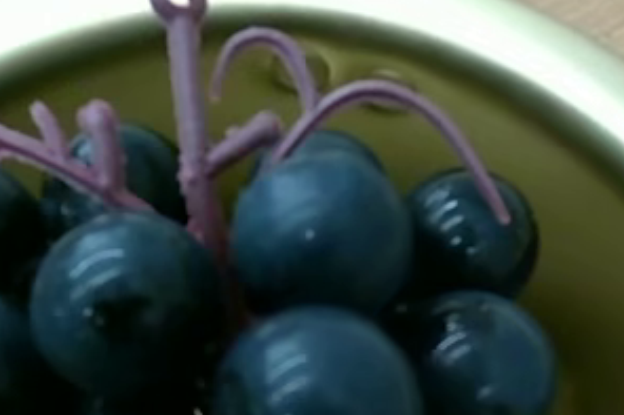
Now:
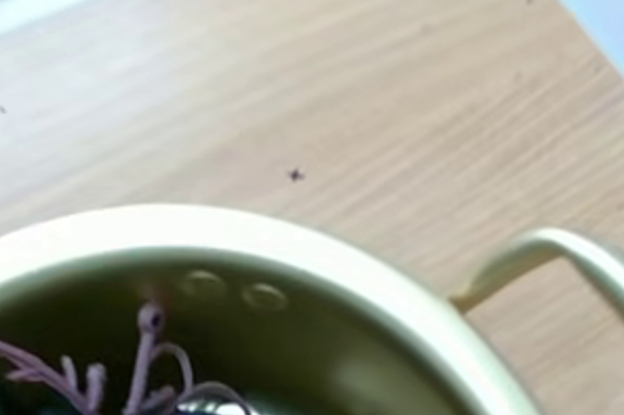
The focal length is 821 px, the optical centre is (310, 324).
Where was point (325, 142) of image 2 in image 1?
out of view
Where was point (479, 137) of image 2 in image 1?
out of view
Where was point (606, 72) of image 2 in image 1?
out of view
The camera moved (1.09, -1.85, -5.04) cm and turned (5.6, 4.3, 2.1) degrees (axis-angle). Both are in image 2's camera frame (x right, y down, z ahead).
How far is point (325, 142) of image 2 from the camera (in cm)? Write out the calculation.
Match in image 1: out of view, so can't triangulate
Depth by eye ~ 26.6 cm
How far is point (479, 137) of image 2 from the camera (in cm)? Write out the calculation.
Match in image 1: out of view, so can't triangulate
Depth by eye ~ 26.8 cm
